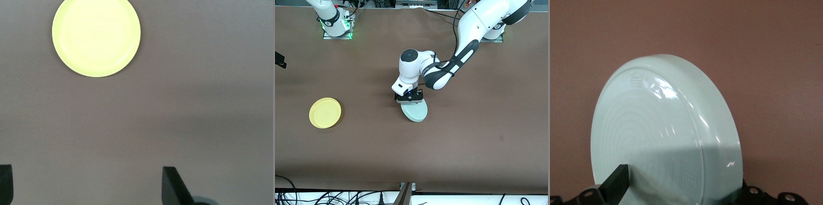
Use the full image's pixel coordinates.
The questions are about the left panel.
- approach-axis distance from the gripper tips to the yellow plate @ (95, 31): 39.3 centimeters
- Up or down in image to aim the fingers at the yellow plate @ (95, 31): up
